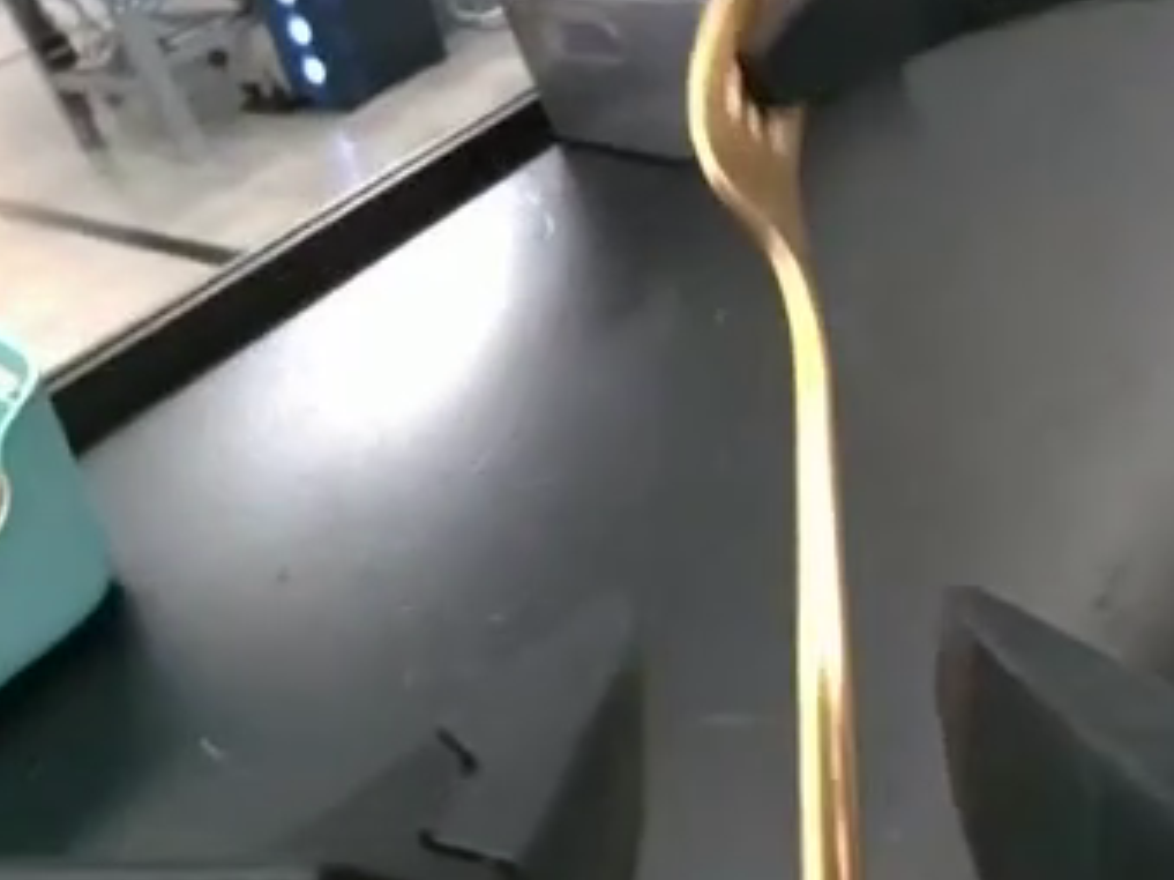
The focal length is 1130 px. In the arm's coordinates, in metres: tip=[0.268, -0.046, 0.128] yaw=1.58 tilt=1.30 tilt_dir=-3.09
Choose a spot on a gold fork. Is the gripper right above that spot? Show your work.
Gold fork: pixel (742, 136)
Spot straight below the gripper: below the image
Error right in the image ≈ 0.001 m
Error up in the image ≈ 0.080 m
Image right, in the arm's axes = (cos(yaw), sin(yaw)) = (cos(1.58), sin(1.58)) = (-0.009, 1.000)
Image up, in the arm's axes = (-sin(yaw), cos(yaw)) = (-1.000, -0.009)
Move = error right × image right + error up × image up = 0.001 × (-0.009, 1.000) + 0.080 × (-1.000, -0.009) = (-0.080, 0.000) m
New position = tip + move = (0.268, -0.046) + (-0.080, 0.000) = (0.188, -0.046) m
Distance to move = √((-0.080)² + 0.000²) = 0.080 m
Lined up (within 0.02 m)? 0.080 ≥ 0.02, so no
